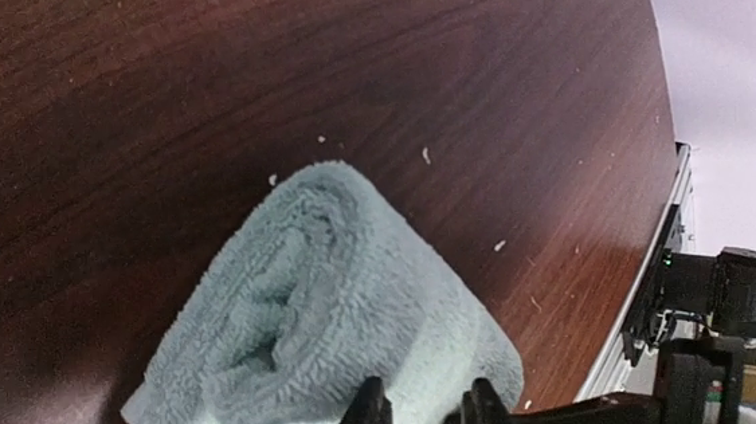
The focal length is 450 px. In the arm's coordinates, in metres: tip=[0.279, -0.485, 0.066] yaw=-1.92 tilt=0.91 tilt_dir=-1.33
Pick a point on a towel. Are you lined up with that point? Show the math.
Towel: at (324, 297)
Spot straight below the gripper: (291, 331)
Error right in the image ~ -0.014 m, after correcting for the viewing angle (in raw pixels, the point is right of the landing spot)
Error up in the image ~ 0.023 m
Image right, in the arm's axes = (cos(yaw), sin(yaw)) = (cos(-1.92), sin(-1.92)) = (-0.342, -0.940)
Image up, in the arm's axes = (-sin(yaw), cos(yaw)) = (0.940, -0.342)
Move = error right * image right + error up * image up = -0.014 * (-0.342, -0.940) + 0.023 * (0.940, -0.342) = (0.026, 0.005) m
New position = tip + move = (0.279, -0.485) + (0.026, 0.005) = (0.305, -0.480) m
Length of the move = sqrt(0.026**2 + 0.005**2) = 0.026 m
Lined up (within 0.02 m)? 0.026 >= 0.02, so no
